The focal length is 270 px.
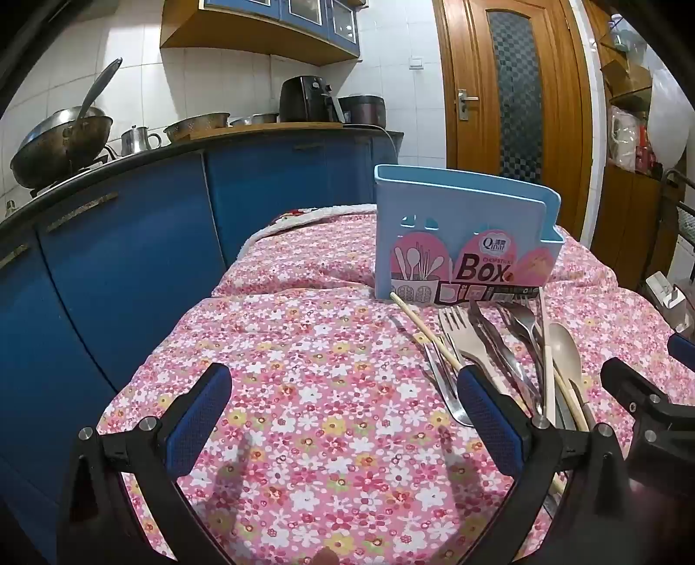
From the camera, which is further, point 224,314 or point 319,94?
point 319,94

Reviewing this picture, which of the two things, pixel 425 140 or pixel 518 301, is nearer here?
pixel 518 301

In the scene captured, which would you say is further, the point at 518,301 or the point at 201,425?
the point at 518,301

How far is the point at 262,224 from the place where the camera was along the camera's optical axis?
26.32 inches

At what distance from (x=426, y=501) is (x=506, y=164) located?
153.4 cm

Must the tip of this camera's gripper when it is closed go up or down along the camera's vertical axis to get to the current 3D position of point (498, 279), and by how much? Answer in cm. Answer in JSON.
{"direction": "up", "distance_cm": 4.5}

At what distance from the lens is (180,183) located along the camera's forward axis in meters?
0.430

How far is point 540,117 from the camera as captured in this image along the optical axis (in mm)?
902

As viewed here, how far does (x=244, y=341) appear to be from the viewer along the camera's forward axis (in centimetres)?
20.9

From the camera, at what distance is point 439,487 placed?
0.099m

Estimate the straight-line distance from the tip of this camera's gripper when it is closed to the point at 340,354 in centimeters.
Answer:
6.1

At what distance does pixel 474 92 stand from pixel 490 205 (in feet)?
4.542

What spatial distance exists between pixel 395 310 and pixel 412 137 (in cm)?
147.0

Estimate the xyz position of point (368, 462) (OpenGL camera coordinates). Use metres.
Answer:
(0.011, -0.088, -0.116)

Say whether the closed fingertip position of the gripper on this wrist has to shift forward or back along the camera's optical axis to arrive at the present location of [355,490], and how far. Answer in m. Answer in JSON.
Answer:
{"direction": "back", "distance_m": 0.028}

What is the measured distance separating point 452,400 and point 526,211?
0.158 meters

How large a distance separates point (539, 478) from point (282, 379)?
0.521 feet

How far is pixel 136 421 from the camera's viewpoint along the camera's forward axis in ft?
0.423

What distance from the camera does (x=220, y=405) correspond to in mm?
92

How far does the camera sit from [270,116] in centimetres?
87.2

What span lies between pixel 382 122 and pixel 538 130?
0.878 m

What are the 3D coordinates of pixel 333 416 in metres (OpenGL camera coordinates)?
(-0.008, -0.073, -0.143)

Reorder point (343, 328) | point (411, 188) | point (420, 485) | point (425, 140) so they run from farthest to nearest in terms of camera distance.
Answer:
point (425, 140), point (343, 328), point (411, 188), point (420, 485)

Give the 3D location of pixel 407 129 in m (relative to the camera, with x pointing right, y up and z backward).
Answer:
(0.353, 0.936, -1.324)

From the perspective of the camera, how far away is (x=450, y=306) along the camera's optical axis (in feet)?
0.766

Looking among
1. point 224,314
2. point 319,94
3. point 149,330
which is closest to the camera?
point 224,314

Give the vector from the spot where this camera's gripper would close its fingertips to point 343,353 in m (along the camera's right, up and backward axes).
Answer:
(-0.002, -0.011, -0.060)
